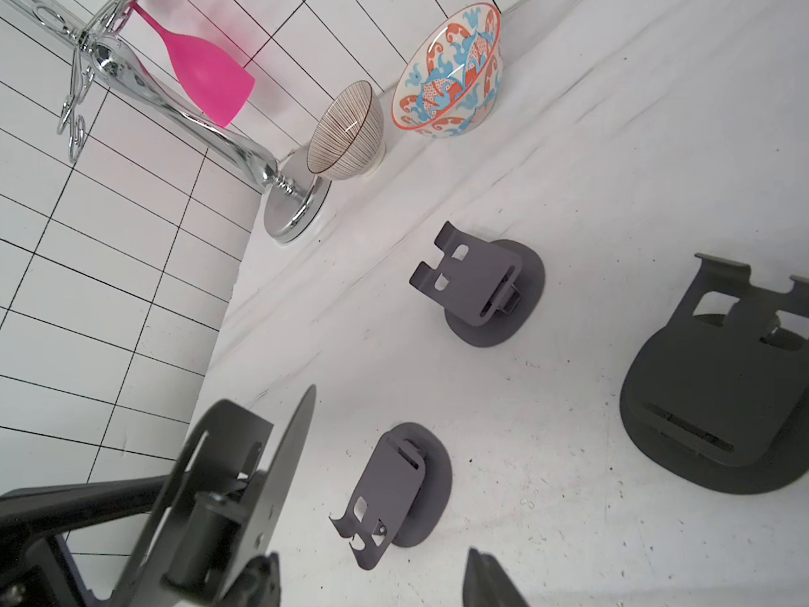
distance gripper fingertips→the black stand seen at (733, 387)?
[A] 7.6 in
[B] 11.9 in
[A]
